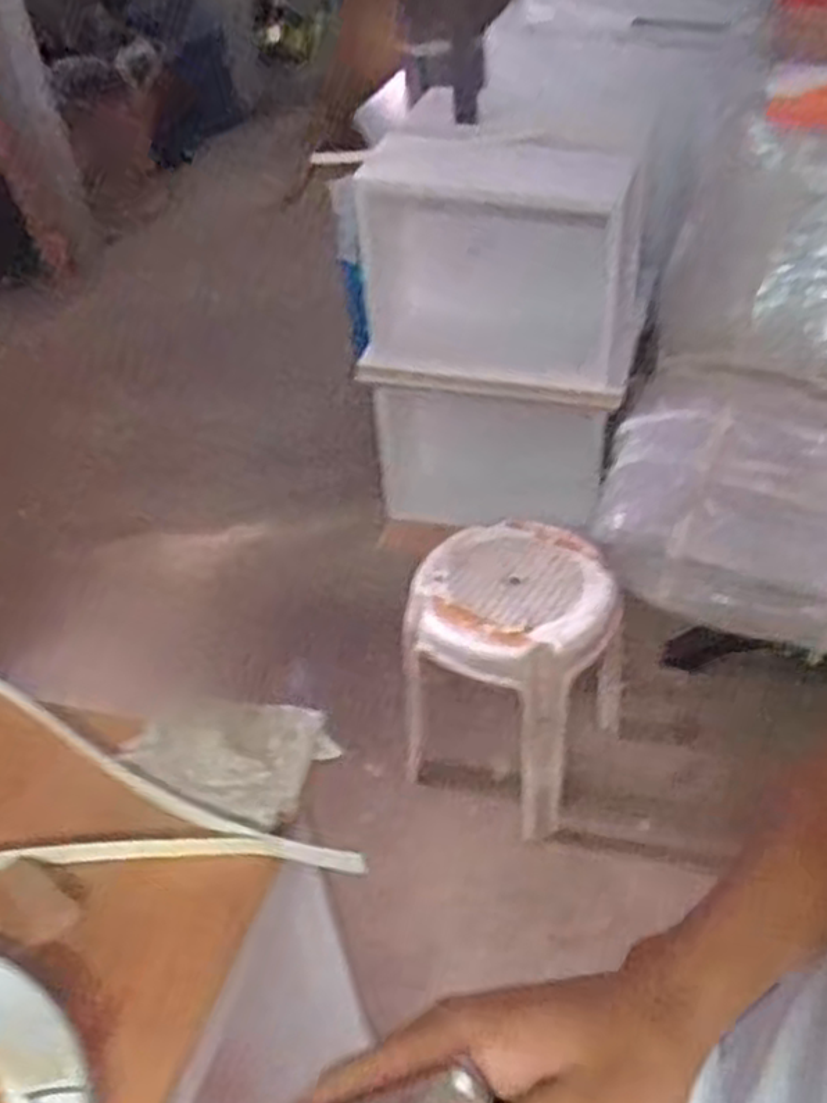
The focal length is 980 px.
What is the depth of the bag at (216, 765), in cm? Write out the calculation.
Edges: (122, 745), (295, 814)
Real size ≈ 14.3 cm
Size in pixels = √((295 − 122)² + (814 − 745)²) = 186 px
Distance = focal length × real size / size in pixels = 980 × 14.3 / 186 = 75.3 cm
